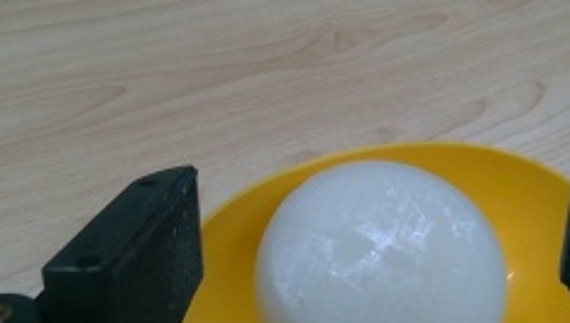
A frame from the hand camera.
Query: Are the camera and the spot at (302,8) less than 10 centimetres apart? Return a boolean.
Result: False
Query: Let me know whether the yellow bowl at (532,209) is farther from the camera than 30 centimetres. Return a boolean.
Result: False
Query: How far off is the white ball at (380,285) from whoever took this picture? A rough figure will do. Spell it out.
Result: Thirteen centimetres.
